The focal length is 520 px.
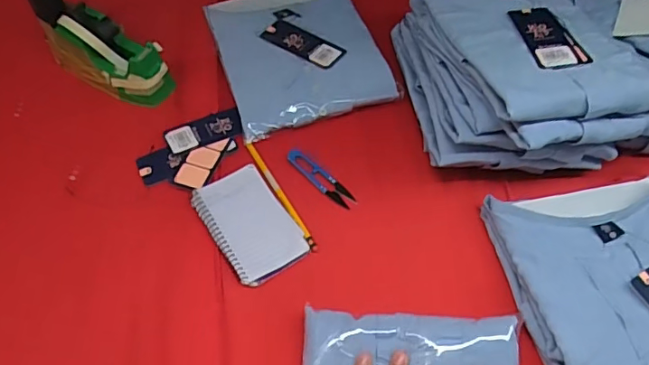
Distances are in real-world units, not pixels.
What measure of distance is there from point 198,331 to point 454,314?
26.0 cm

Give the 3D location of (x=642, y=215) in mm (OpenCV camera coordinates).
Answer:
(351, 36, 576)

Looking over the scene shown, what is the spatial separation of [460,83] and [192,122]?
0.342m

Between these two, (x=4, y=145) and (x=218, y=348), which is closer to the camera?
(x=218, y=348)

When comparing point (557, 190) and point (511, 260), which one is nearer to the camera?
point (511, 260)

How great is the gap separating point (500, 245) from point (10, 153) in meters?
0.607

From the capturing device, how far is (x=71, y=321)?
1.763 ft

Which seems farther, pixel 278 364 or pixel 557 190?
pixel 557 190

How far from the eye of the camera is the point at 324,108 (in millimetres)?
669

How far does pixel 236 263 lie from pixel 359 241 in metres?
0.139

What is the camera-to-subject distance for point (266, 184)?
628 millimetres

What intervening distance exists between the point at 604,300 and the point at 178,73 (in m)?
0.591

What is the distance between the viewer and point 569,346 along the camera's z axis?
494 mm

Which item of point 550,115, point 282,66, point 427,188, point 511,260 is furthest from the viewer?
point 282,66

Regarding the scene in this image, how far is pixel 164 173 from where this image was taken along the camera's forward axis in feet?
2.104

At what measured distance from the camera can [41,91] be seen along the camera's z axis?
2.369ft

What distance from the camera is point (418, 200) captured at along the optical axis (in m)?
0.619

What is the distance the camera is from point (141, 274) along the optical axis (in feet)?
1.856

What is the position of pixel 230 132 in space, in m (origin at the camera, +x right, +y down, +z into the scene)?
(-0.121, -0.065, 0.674)

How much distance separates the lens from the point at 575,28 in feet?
1.907

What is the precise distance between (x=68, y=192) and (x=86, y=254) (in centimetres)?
9.3

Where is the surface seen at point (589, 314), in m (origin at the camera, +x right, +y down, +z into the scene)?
(0.258, 0.129, 0.507)

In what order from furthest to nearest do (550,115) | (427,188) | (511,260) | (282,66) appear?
1. (282,66)
2. (427,188)
3. (511,260)
4. (550,115)
